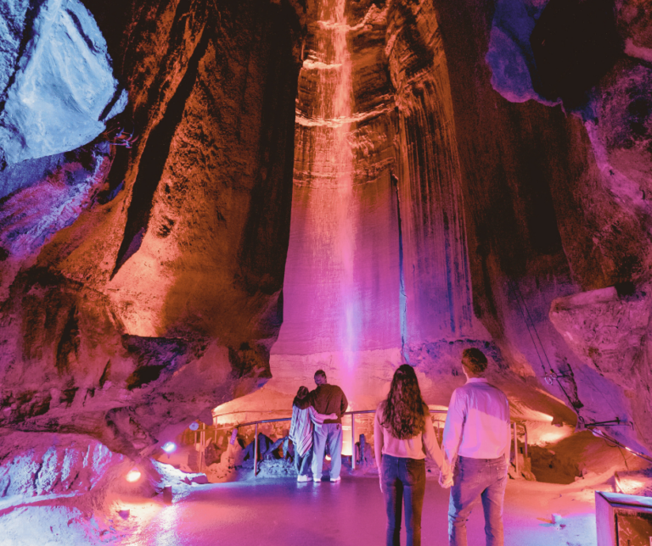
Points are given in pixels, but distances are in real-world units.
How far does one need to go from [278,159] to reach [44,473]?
549cm

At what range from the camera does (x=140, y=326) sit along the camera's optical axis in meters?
5.13

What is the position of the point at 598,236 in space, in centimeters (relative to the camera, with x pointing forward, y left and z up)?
(404, -271, 36)

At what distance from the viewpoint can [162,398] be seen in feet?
18.2

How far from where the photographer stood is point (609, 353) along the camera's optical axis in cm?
388

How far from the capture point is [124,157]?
3.84 meters

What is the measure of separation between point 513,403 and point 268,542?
6719mm

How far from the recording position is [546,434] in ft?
27.5

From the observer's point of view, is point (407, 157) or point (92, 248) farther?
point (407, 157)

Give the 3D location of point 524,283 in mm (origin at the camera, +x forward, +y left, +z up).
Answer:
(5742, -2809, -150)

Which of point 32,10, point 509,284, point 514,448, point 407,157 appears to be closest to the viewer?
point 32,10

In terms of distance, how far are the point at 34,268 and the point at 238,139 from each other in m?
3.47

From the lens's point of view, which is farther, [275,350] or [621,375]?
[275,350]

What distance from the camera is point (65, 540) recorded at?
386 cm

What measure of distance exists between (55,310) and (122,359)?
1.06 m

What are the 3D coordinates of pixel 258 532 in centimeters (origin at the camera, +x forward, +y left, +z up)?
(404, 67, -258)

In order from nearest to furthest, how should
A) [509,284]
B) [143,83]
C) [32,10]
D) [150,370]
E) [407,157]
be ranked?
[32,10] < [143,83] < [150,370] < [509,284] < [407,157]

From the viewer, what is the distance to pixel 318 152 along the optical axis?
13547 mm

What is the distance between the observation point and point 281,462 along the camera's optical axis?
25.0 feet

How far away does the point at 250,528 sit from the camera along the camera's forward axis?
13.6ft

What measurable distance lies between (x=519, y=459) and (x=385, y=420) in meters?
6.04

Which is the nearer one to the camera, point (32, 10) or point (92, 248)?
point (32, 10)

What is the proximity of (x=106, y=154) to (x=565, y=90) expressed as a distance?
3908 millimetres
